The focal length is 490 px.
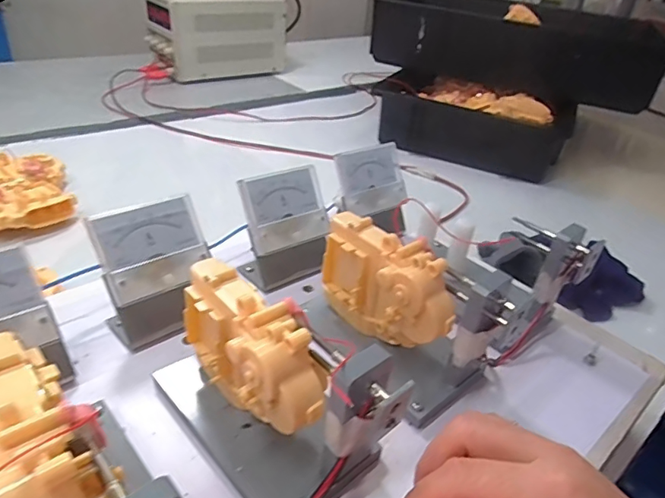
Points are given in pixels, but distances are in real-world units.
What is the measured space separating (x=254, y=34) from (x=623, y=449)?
1026 mm

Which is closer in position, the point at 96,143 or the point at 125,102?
the point at 96,143

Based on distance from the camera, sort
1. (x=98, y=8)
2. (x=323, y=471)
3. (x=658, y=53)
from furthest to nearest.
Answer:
(x=98, y=8) > (x=658, y=53) > (x=323, y=471)

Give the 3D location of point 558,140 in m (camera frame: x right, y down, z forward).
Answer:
(0.356, -0.170, 0.765)

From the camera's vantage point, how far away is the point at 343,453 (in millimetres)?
218

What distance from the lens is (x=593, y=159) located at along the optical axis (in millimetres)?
1413

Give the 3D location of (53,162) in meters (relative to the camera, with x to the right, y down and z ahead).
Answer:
(-0.330, -0.101, 0.604)

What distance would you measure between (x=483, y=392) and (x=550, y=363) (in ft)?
0.206

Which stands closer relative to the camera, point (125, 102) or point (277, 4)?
point (125, 102)

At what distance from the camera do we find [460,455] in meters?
0.216

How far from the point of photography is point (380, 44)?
89.6cm

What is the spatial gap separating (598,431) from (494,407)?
0.065 meters

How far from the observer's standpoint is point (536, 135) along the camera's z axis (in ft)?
2.467

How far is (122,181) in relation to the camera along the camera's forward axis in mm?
673

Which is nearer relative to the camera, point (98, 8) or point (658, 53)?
point (658, 53)

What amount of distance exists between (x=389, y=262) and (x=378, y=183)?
0.164 metres

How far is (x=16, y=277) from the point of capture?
263 millimetres

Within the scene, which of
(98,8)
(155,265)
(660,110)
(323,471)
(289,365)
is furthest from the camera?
(98,8)

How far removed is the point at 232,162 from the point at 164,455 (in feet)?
1.794

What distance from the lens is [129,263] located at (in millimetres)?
303

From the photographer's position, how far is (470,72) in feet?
2.947

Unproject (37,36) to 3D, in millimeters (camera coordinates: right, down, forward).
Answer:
(-1144, -825, 2014)

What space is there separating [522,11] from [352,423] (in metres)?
1.116
